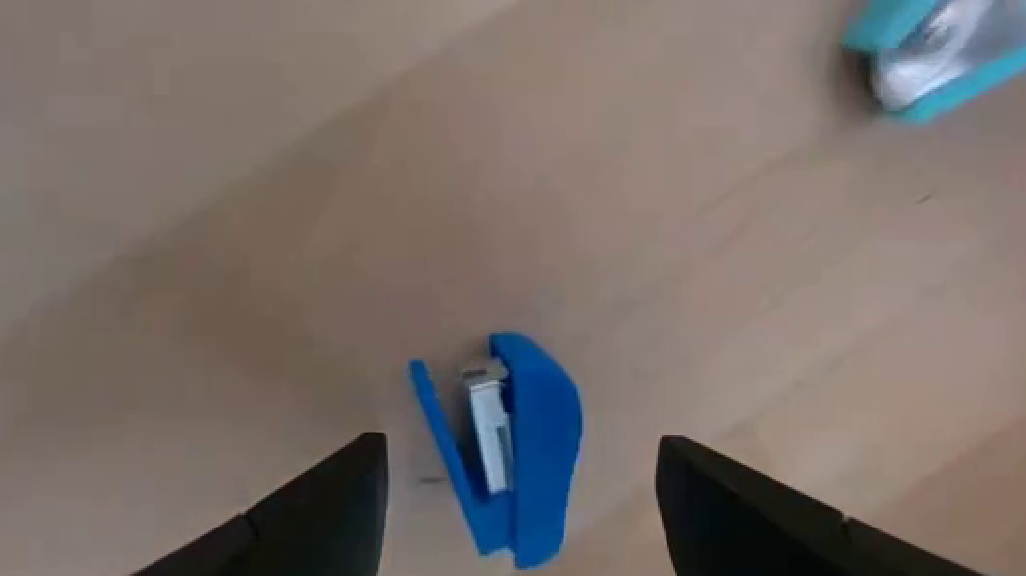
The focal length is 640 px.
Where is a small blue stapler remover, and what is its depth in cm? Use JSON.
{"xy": [513, 474], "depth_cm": 11.0}
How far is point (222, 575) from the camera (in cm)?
6.0
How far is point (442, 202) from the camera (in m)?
0.101
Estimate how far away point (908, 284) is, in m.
0.132
